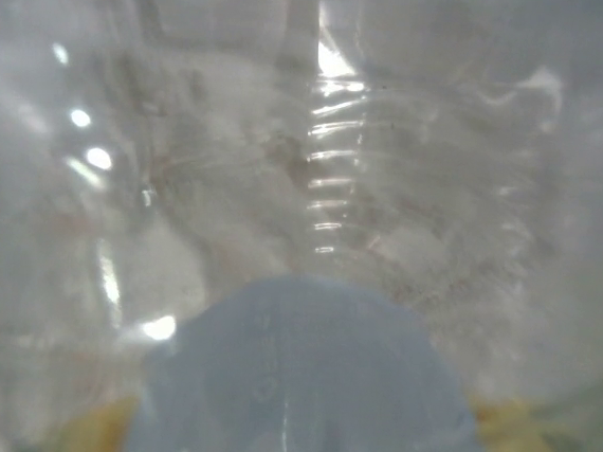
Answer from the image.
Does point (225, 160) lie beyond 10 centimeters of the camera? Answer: Yes
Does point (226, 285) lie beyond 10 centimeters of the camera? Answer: Yes
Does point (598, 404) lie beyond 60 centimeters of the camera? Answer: No
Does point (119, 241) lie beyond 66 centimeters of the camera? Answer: No
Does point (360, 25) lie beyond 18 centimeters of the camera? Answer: Yes
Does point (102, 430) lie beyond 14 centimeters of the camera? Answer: No
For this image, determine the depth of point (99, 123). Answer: About 33 centimeters from the camera.
